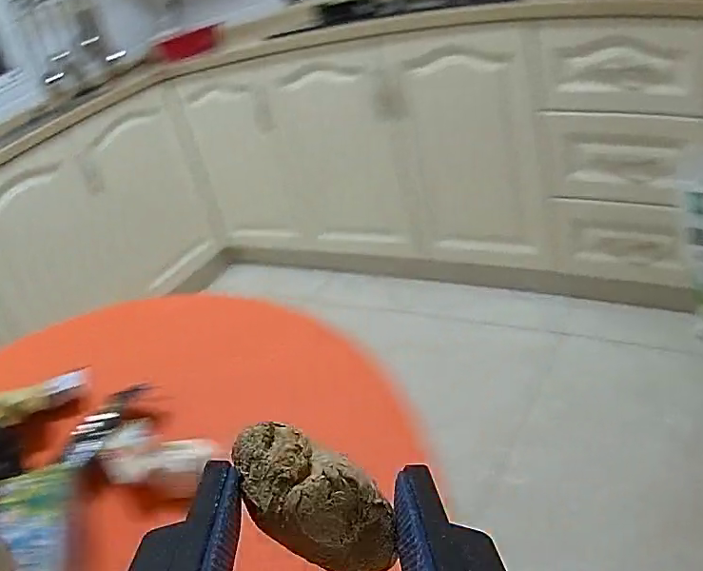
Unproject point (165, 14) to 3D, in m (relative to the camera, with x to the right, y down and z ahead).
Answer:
(-0.747, -1.143, 2.175)

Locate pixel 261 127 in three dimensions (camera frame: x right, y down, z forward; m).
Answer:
(-0.257, -0.463, 1.652)

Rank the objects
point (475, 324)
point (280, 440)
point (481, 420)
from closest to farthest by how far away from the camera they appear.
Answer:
1. point (280, 440)
2. point (481, 420)
3. point (475, 324)

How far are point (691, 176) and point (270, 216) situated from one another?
1.229 meters

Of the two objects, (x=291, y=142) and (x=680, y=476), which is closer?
(x=680, y=476)

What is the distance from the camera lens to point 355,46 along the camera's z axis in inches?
53.87

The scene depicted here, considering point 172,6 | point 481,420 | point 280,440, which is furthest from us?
point 172,6

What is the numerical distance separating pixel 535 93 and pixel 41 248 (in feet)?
4.267

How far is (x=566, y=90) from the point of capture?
1.172 meters

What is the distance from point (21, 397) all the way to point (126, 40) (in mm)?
2181

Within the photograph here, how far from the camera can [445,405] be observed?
123.1 centimetres

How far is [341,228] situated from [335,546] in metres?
1.627

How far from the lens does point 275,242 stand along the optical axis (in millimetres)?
1876

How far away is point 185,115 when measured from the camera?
176.5 centimetres

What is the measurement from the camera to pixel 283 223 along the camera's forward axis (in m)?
1.810

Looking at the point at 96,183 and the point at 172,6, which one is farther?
the point at 172,6

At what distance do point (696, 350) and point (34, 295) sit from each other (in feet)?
5.494

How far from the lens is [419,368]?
1356mm

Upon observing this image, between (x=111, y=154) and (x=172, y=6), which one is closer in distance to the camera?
(x=111, y=154)

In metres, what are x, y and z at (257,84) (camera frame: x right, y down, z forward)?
(-0.257, -0.569, 1.571)

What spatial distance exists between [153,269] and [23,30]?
106.9 cm

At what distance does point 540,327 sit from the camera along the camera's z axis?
4.522 ft

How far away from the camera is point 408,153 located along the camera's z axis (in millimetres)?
1467
